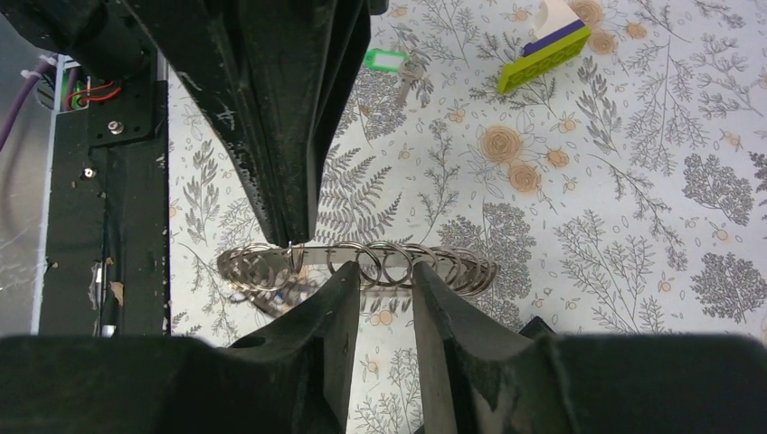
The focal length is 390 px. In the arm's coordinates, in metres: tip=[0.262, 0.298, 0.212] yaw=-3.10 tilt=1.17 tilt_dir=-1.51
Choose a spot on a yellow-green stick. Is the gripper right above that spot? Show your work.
Yellow-green stick: pixel (544, 50)
Spot straight below the gripper: (402, 310)
Gap right in the picture ≈ 0.141 m
Gap up in the picture ≈ 0.238 m
Picture right, in the arm's axes = (cos(yaw), sin(yaw)) = (cos(-3.10), sin(-3.10)) = (-0.999, -0.042)
Picture up, in the arm's axes = (-sin(yaw), cos(yaw)) = (0.042, -0.999)
Move = gap right * picture right + gap up * picture up = 0.141 * (-0.999, -0.042) + 0.238 * (0.042, -0.999) = (-0.131, -0.244) m
Goal = tip + move = (0.262, 0.298) + (-0.131, -0.244) = (0.131, 0.054) m
Distance to move = sqrt((-0.131)^2 + (-0.244)^2) = 0.277 m
Lined up (within 0.02 m)? 0.277 >= 0.02, so no
